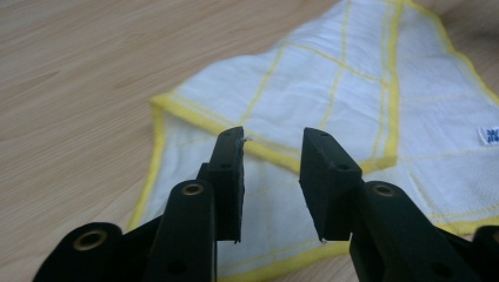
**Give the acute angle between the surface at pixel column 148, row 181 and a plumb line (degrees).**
90 degrees.

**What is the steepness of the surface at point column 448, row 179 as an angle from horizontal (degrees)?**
1 degree.

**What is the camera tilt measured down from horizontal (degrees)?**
56 degrees.

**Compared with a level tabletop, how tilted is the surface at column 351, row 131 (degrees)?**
20 degrees.

